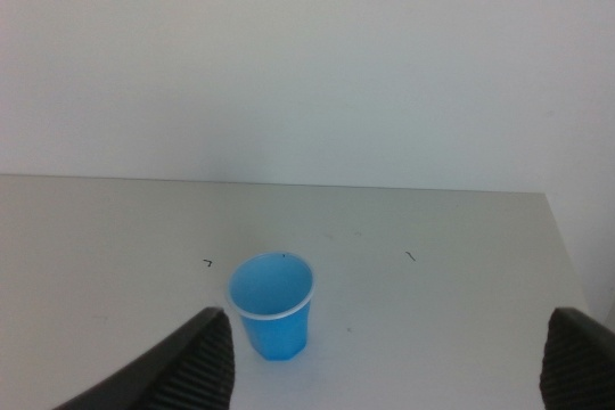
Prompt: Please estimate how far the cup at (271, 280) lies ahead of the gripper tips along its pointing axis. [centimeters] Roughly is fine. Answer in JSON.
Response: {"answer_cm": 30}

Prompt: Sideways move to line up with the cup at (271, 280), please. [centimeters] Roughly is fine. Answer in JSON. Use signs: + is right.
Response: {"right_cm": -9}

